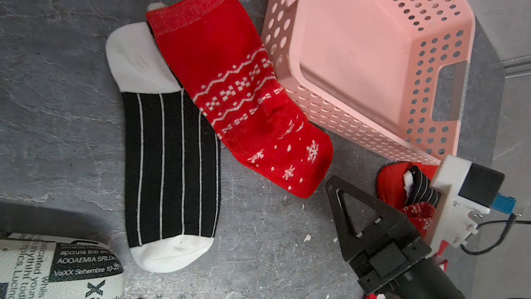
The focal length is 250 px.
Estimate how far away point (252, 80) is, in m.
0.21
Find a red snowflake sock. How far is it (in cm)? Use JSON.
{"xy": [210, 45], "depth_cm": 20.5}
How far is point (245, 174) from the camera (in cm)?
25.8
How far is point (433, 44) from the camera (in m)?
0.38
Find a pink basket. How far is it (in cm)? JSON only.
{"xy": [366, 23], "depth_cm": 34.1}
